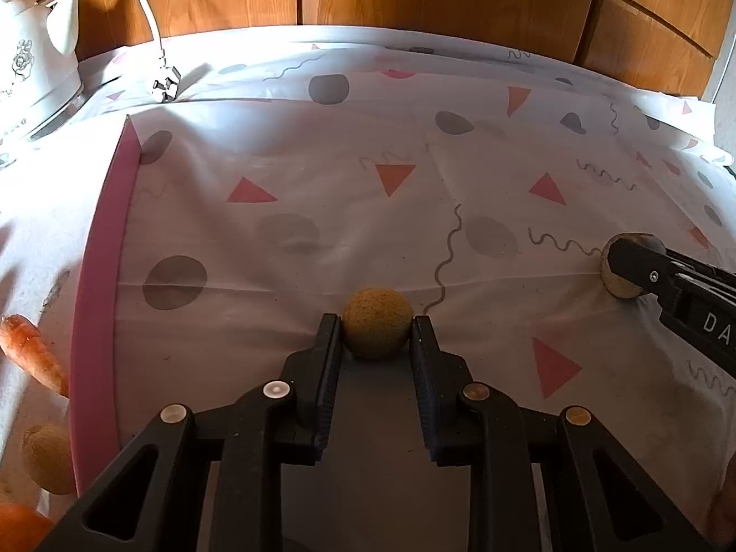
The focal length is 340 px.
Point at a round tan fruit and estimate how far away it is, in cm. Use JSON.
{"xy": [376, 331], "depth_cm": 11.0}
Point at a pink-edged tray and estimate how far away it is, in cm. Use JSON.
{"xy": [100, 260], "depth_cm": 10.6}
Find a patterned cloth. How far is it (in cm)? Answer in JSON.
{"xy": [321, 193], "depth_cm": 17.9}
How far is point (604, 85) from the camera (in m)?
0.376
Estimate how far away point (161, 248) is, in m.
0.139
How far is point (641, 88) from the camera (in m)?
0.408
